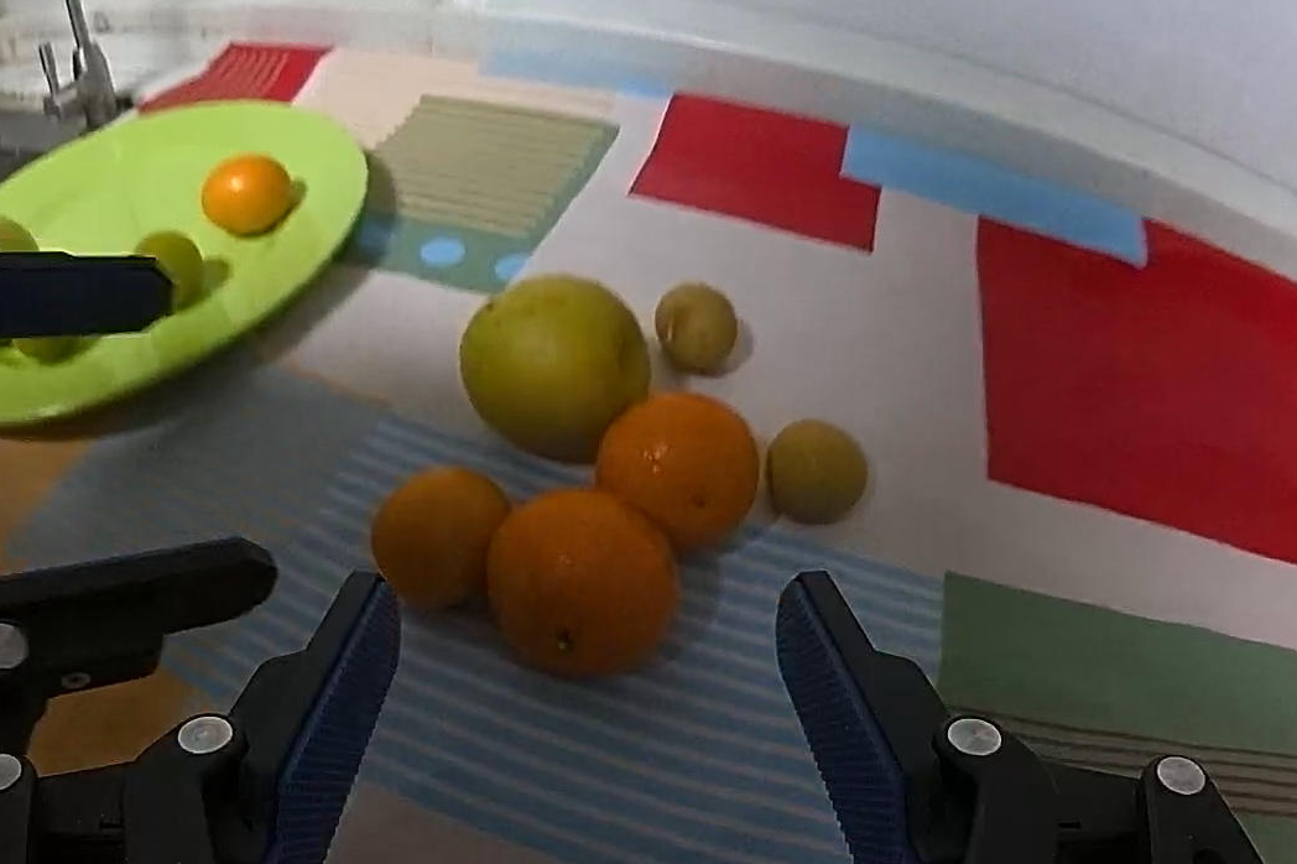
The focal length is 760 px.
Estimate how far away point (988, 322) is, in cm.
26.6
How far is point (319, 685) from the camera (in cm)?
8.7
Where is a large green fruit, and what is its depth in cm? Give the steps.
Position in the image: (552, 357)
Edge pixels: (497, 431), (610, 293)
Apparent span = sqrt((610 - 497)^2 + (431 - 293)^2) = 178 px
Real span ≈ 4.7 cm
Depth = focal length * real span / apparent span = 760 * 4.7 / 178 = 20.1 cm
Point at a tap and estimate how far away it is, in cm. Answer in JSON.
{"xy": [84, 94], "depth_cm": 38.9}
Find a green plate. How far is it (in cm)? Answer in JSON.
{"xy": [126, 183], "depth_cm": 31.5}
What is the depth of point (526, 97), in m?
0.367
